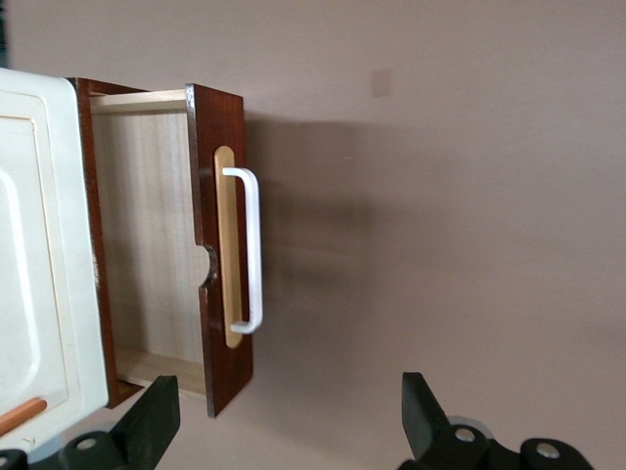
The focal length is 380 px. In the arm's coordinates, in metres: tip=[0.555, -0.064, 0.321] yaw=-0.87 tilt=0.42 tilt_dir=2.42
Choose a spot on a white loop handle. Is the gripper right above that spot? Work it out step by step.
White loop handle: pixel (251, 251)
Where the gripper would land: (413, 229)
Offset right in the picture ~ -0.132 m
Offset up in the picture ~ -0.005 m
Picture right, in the arm's axes = (cos(yaw), sin(yaw)) = (cos(-0.87), sin(-0.87)) = (0.645, -0.764)
Picture up, in the arm's axes = (-sin(yaw), cos(yaw)) = (0.764, 0.645)
Move = offset right * picture right + offset up * picture up = -0.132 * (0.645, -0.764) + (-0.005) * (0.764, 0.645) = (-0.089, 0.098) m
New position = tip + move = (0.555, -0.064) + (-0.089, 0.098) = (0.466, 0.034) m
Length of the move = sqrt((-0.089)**2 + 0.098**2) = 0.132 m
Lined up (within 0.02 m)? 0.132 >= 0.02, so no
